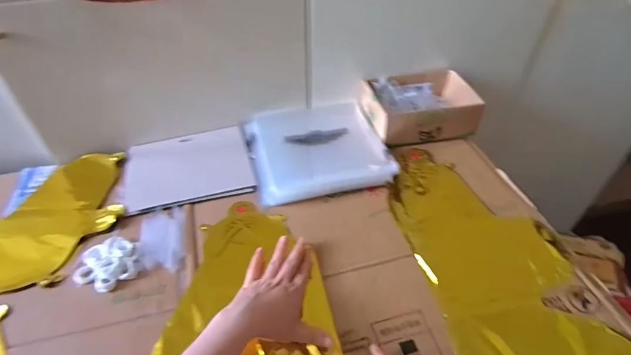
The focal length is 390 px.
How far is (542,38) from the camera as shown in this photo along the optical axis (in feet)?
2.544

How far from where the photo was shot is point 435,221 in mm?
576

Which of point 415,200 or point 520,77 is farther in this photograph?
point 520,77

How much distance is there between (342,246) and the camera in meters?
0.548

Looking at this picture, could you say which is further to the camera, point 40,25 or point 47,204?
point 47,204

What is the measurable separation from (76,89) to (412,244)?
57.6 cm

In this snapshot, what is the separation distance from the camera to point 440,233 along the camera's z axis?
1.850 ft

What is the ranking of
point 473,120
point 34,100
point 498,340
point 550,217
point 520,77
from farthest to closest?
1. point 550,217
2. point 520,77
3. point 473,120
4. point 34,100
5. point 498,340

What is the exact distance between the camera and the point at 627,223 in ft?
4.396

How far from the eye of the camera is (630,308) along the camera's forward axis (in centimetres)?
79.7

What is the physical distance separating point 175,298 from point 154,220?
5.27 inches

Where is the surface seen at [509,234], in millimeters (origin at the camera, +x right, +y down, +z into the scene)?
(275, 81, 557)

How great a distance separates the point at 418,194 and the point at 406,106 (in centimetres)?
21.4

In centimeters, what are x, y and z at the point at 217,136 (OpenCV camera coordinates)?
(-18.1, -7.6, 72.6)

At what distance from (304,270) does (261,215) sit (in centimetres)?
11.8

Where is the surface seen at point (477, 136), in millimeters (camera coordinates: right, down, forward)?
(390, -100, 946)

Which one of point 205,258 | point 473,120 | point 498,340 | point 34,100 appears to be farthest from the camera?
point 473,120

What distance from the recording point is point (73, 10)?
57.9 centimetres

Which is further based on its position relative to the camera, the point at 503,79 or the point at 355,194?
the point at 503,79

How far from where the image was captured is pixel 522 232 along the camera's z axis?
1.839 feet

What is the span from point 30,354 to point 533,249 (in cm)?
63.8

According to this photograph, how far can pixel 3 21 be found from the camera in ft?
1.690

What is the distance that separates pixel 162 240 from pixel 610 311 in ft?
1.936
